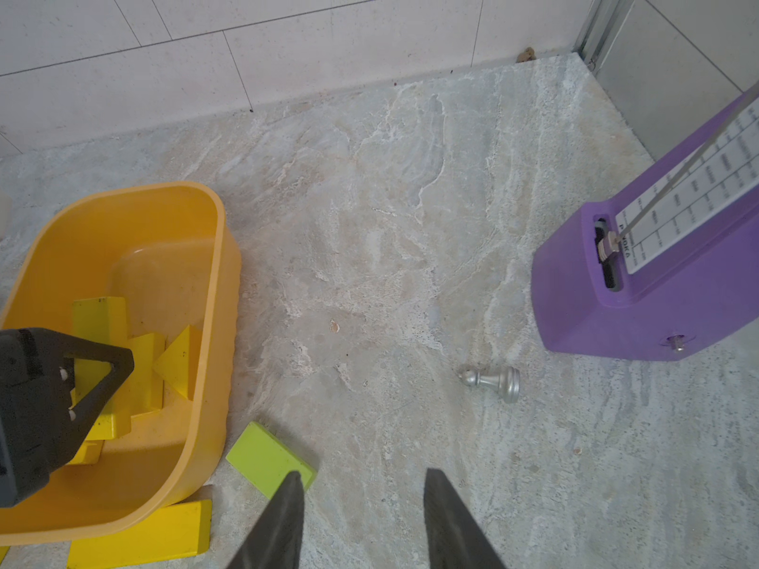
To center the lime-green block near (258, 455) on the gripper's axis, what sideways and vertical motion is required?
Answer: It's 7.7 cm left and 10.8 cm down in the gripper's frame.
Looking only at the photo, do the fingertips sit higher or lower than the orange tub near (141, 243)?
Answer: In the photo, the fingertips appear lower than the orange tub near (141, 243).
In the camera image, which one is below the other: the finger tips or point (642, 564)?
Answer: In the camera image, point (642, 564) is below the finger tips.
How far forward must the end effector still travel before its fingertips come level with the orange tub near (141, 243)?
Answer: Roughly 25.0 cm.
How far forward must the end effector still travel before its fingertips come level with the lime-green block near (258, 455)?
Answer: Roughly 9.7 cm.
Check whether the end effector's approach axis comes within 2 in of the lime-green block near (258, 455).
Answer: No
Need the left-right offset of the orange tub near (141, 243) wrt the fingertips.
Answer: Looks like 22.9 cm left.
